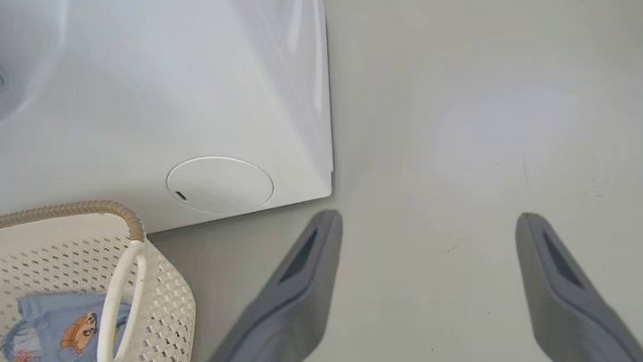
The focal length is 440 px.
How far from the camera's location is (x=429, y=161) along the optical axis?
0.542 m

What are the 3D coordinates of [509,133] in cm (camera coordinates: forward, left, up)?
(52.7, -23.8, 6.0)

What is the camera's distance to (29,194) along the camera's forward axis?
510 mm

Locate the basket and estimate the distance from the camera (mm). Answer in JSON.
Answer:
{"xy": [145, 297], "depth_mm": 414}

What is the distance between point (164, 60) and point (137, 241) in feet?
0.508

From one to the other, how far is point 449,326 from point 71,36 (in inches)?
15.82

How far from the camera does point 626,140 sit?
46.6cm

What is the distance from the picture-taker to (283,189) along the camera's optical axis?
0.524 m

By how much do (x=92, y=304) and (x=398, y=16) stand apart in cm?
58.4

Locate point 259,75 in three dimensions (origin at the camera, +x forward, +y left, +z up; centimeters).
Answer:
(38.5, 5.0, 8.9)

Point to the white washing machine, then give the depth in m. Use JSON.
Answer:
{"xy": [154, 27], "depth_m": 0.346}

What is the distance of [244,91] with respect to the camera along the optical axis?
39.9 centimetres

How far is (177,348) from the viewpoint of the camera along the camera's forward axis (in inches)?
18.10

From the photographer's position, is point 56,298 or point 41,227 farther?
point 56,298

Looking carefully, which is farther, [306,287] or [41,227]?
[41,227]

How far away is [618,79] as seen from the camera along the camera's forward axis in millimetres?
516

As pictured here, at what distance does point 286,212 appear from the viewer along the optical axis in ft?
1.856

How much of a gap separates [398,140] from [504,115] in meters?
0.145

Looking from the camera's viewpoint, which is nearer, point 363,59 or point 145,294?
point 145,294
